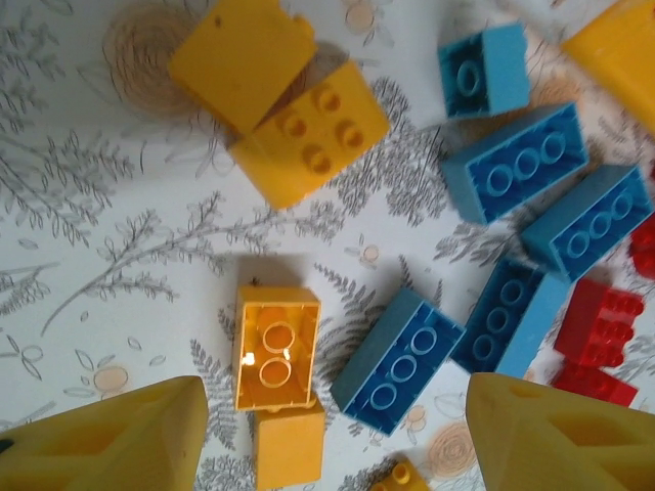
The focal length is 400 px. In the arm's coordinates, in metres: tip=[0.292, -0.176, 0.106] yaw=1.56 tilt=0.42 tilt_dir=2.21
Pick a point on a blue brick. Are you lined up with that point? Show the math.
Blue brick: at (412, 338)
Where the gripper would land: (277, 298)
Offset right in the image ≈ 0.061 m
Offset up in the image ≈ -0.026 m
Image right, in the arm's axes = (cos(yaw), sin(yaw)) = (cos(1.56), sin(1.56)) = (0.011, 1.000)
Image up, in the arm's axes = (-sin(yaw), cos(yaw)) = (-1.000, 0.011)
Move = offset right × image right + offset up × image up = 0.061 × (0.011, 1.000) + (-0.026) × (-1.000, 0.011) = (0.027, 0.061) m
Goal = tip + move = (0.292, -0.176) + (0.027, 0.061) = (0.319, -0.115) m
Distance to move = √(0.027² + 0.061²) = 0.067 m
Lined up (within 0.02 m)? 0.067 ≥ 0.02, so no
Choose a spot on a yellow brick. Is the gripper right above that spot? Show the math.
Yellow brick: at (335, 122)
Where the gripper would land: (277, 298)
Offset right in the image ≈ 0.025 m
Offset up in the image ≈ 0.068 m
Image right, in the arm's axes = (cos(yaw), sin(yaw)) = (cos(1.56), sin(1.56)) = (0.011, 1.000)
Image up, in the arm's axes = (-sin(yaw), cos(yaw)) = (-1.000, 0.011)
Move = offset right × image right + offset up × image up = 0.025 × (0.011, 1.000) + 0.068 × (-1.000, 0.011) = (-0.068, 0.026) m
Goal = tip + move = (0.292, -0.176) + (-0.068, 0.026) = (0.224, -0.150) m
Distance to move = √((-0.068)² + 0.026²) = 0.073 m
Lined up (within 0.02 m)? 0.073 ≥ 0.02, so no
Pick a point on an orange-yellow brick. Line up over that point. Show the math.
Orange-yellow brick: at (290, 434)
Where the gripper would land: (277, 298)
Offset right in the image ≈ 0.005 m
Offset up in the image ≈ -0.068 m
Image right, in the arm's axes = (cos(yaw), sin(yaw)) = (cos(1.56), sin(1.56)) = (0.011, 1.000)
Image up, in the arm's axes = (-sin(yaw), cos(yaw)) = (-1.000, 0.011)
Move = offset right × image right + offset up × image up = 0.005 × (0.011, 1.000) + (-0.068) × (-1.000, 0.011) = (0.068, 0.004) m
Goal = tip + move = (0.292, -0.176) + (0.068, 0.004) = (0.360, -0.172) m
Distance to move = √(0.068² + 0.004²) = 0.068 m
Lined up already (within 0.02 m)? 0.068 ≥ 0.02, so no
